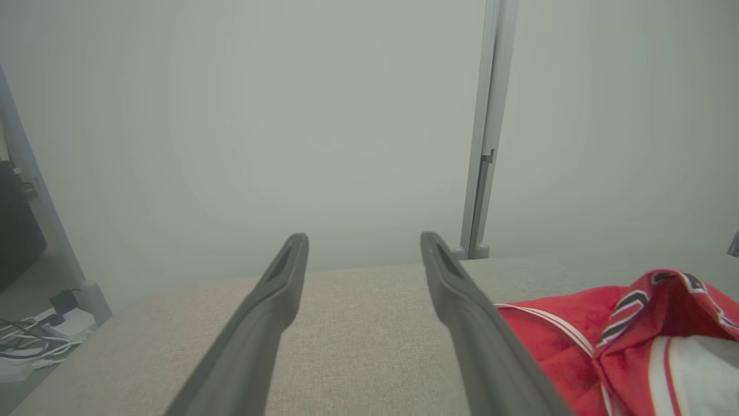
- the spot at column 493, row 214 distance from viewpoint: 777 mm.
- depth at the spot at column 623, row 76: 662 mm.
- less depth (the spot at column 361, row 343 vs the spot at column 116, row 95): The spot at column 361, row 343.
- the spot at column 129, row 143 distance to camera: 579 mm.
